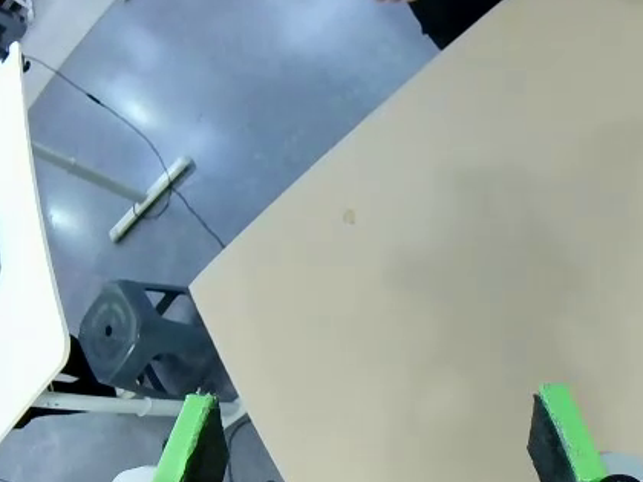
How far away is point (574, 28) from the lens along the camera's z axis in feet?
2.017

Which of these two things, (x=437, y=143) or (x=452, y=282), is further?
(x=437, y=143)

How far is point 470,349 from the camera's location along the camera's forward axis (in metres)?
0.577

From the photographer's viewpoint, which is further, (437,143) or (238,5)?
(238,5)

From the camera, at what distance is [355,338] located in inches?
25.60

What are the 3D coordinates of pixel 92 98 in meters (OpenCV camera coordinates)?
(-1.218, -0.746, 2.708)

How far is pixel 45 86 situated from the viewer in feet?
10.476

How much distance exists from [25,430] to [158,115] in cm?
164.4

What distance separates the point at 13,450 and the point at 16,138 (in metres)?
1.873

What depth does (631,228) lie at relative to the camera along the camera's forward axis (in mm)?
521

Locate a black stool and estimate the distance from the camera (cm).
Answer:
(137,335), 150.8 cm

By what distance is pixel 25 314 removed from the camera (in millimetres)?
1042

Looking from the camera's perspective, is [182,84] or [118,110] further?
[118,110]

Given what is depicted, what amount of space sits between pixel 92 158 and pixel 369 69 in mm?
1491

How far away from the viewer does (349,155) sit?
2.403 ft

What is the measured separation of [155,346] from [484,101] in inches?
48.75

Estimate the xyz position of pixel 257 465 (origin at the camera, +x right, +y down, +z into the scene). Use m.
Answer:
(-0.216, 0.722, 1.688)

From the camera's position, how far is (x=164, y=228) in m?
2.171
